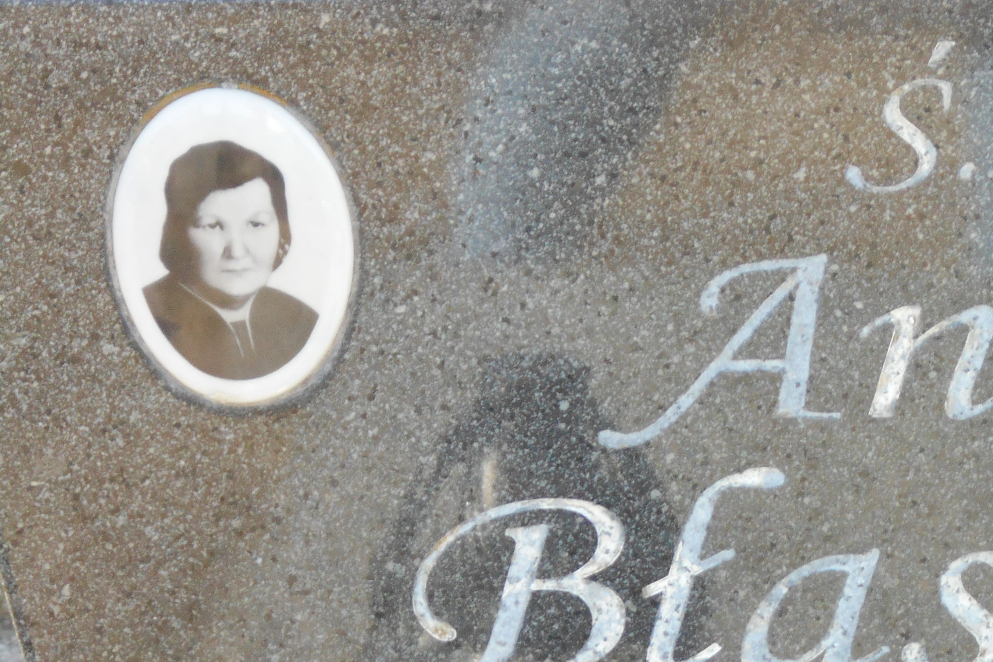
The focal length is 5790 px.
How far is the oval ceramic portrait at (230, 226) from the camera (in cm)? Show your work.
Endpoints: (230, 87), (230, 409)
True span ≈ 11.8 cm
Apparent span = 409 − 87 = 322 px
Depth = focal length × true span / apparent span = 5790 × 11.8 / 322 = 212.2 cm
